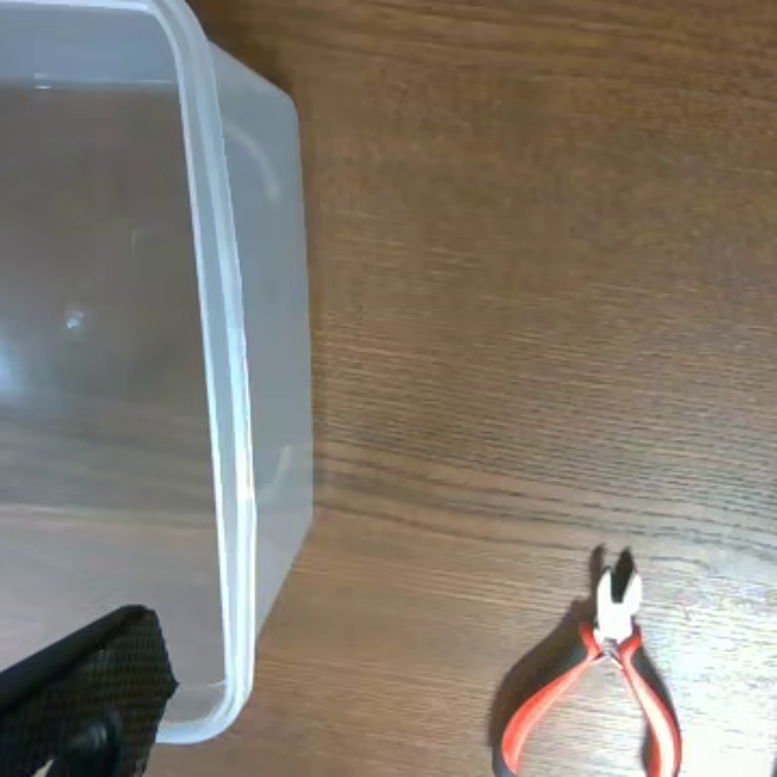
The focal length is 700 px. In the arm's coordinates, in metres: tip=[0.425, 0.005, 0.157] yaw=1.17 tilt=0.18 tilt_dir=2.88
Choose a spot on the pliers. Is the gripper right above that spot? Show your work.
Pliers: pixel (609, 635)
Going straight down, the gripper lands at: (507, 368)
Error right in the image ≈ 0.042 m
Error up in the image ≈ -0.106 m
Image right, in the arm's axes = (cos(yaw), sin(yaw)) = (cos(1.17), sin(1.17)) = (0.390, 0.921)
Image up, in the arm's axes = (-sin(yaw), cos(yaw)) = (-0.921, 0.390)
Move = error right * image right + error up * image up = 0.042 * (0.390, 0.921) + (-0.106) * (-0.921, 0.390) = (0.114, -0.003) m
Goal = tip + move = (0.425, 0.005) + (0.114, -0.003) = (0.539, 0.002) m
Length of the move = sqrt(0.114^2 + (-0.003)^2) = 0.114 m
Lined up (within 0.02 m)? 0.114 >= 0.02, so no
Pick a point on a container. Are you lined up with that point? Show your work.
Container: pixel (61, 473)
Going straight down, the gripper lands at: (507, 368)
Error right in the image ≈ -0.176 m
Error up in the image ≈ -0.046 m
Image right, in the arm's axes = (cos(yaw), sin(yaw)) = (cos(1.17), sin(1.17)) = (0.390, 0.921)
Image up, in the arm's axes = (-sin(yaw), cos(yaw)) = (-0.921, 0.390)
Move = error right * image right + error up * image up = -0.176 * (0.390, 0.921) + (-0.046) * (-0.921, 0.390) = (-0.026, -0.180) m
Goal = tip + move = (0.425, 0.005) + (-0.026, -0.180) = (0.399, -0.175) m
Length of the move = sqrt((-0.026)^2 + (-0.180)^2) = 0.182 m
Lined up (within 0.02 m)? 0.182 >= 0.02, so no
